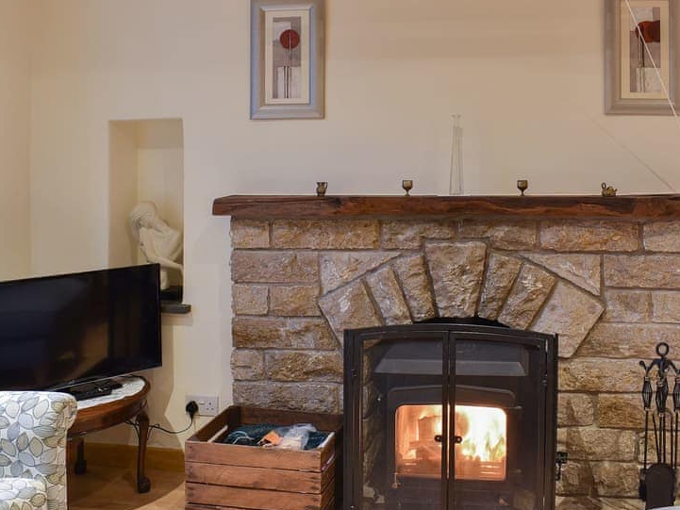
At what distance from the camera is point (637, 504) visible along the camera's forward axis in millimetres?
2831

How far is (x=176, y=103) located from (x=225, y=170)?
1.19ft

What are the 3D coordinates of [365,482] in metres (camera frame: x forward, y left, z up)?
(2.57, -0.09, -0.78)

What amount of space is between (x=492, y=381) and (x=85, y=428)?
1.44 metres

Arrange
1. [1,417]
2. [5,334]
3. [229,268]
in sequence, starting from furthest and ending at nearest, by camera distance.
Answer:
[229,268] → [5,334] → [1,417]

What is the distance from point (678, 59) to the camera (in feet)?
9.55

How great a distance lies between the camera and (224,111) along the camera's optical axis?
124 inches

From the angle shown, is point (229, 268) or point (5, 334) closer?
point (5, 334)

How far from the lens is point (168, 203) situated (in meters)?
3.46

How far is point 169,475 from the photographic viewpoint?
326cm

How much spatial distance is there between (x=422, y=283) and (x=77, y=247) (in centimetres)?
155

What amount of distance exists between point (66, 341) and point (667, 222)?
2308 millimetres

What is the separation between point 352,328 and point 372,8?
4.30 feet

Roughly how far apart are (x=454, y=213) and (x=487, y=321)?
50 cm

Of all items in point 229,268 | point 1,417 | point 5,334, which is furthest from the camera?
point 229,268

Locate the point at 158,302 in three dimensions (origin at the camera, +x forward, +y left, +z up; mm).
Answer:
(3116, 759, -198)

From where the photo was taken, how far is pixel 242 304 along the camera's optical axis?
3022mm

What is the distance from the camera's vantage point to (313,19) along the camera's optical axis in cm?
305

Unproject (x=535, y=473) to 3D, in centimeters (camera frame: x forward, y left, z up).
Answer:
(248, -65, -73)

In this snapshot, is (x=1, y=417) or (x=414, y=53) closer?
(x=1, y=417)

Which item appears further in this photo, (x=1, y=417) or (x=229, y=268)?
(x=229, y=268)

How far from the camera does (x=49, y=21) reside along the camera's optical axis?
3.26m

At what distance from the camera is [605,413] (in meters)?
2.89
